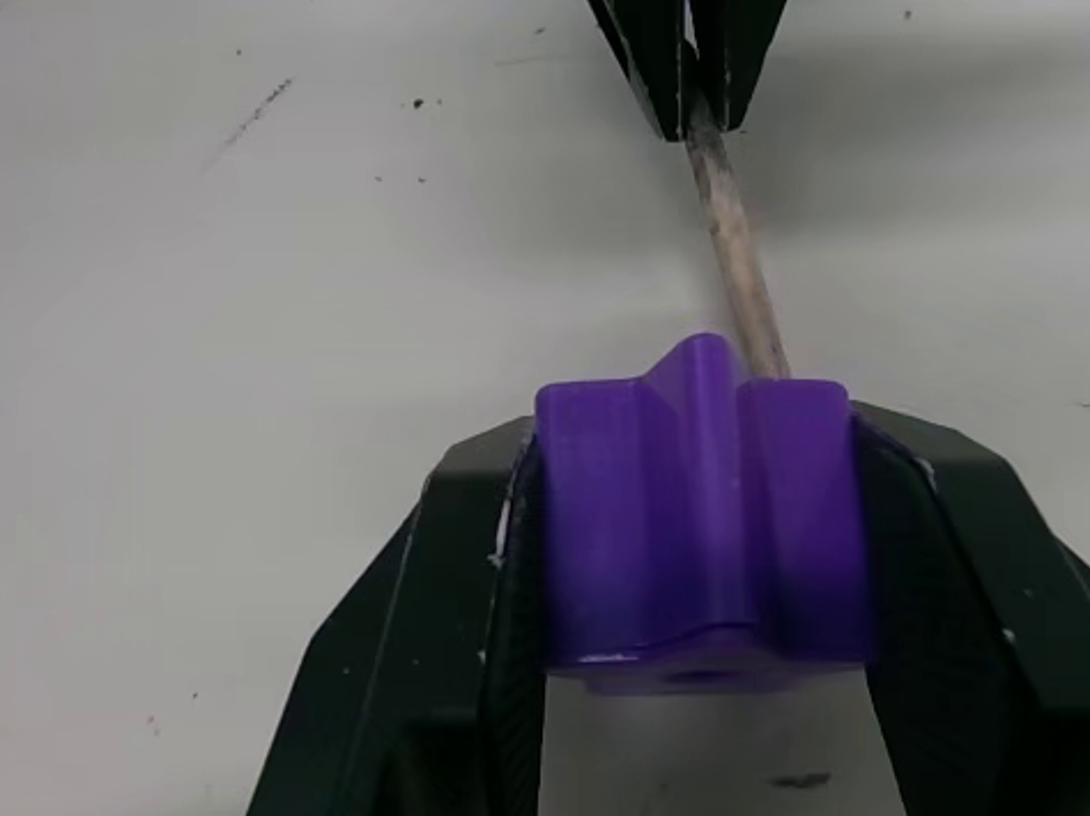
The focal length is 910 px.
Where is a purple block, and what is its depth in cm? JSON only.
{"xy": [704, 545], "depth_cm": 7.7}
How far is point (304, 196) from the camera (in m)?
0.126
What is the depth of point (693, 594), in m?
0.075
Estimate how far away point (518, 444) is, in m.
0.085
